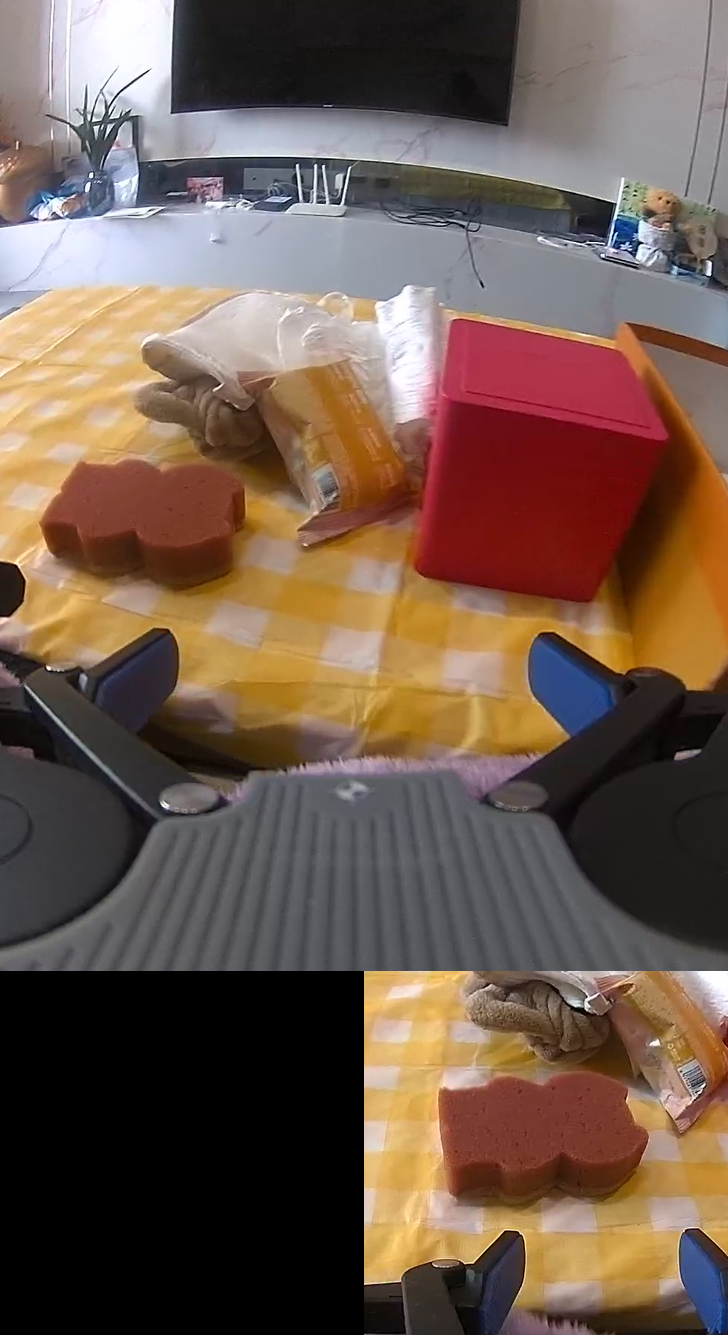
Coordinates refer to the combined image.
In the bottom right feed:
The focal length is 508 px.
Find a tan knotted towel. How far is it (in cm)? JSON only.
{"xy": [529, 1014], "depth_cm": 33.0}
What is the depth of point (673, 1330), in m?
0.279
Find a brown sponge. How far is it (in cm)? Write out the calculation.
Position in the image: (534, 1132)
Edges: (442, 1145), (642, 1127)
Span in pixels = sqrt((642 - 442)^2 + (1145 - 1127)^2) = 201 px
True span ≈ 11.7 cm
Distance from the camera = focal length * true span / span in pixels = 508 * 11.7 / 201 = 29.6 cm
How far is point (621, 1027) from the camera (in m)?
0.349
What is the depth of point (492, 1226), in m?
0.274
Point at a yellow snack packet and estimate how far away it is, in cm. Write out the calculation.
Position in the image: (673, 1032)
Edges: (628, 976), (709, 1101)
Span in pixels = sqrt((709 - 628)^2 + (1101 - 976)^2) = 149 px
True span ≈ 10.3 cm
Distance from the camera = focal length * true span / span in pixels = 508 * 10.3 / 149 = 35.1 cm
